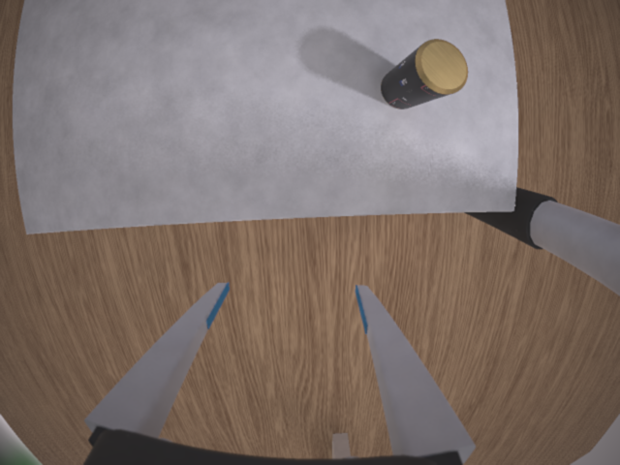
Which sits further from the lens, point x=414, y=298 or the can @ x=425, y=75?
A) point x=414, y=298 B) the can @ x=425, y=75
A)
Which sits further from the lens, point x=137, y=309 or point x=467, y=10?
A) point x=467, y=10 B) point x=137, y=309
B)
Which sits further from the lens, point x=342, y=310 or point x=201, y=80?
A) point x=342, y=310 B) point x=201, y=80
A)
I want to know how far point x=137, y=309 is from the can @ x=425, y=75.
A) 62.4 centimetres B) 235.2 centimetres C) 151.1 centimetres D) 97.1 centimetres
C)
Work out how far point x=349, y=109 is from the camera's viewpoint.
A) 20.3 centimetres B) 34.5 centimetres
B)
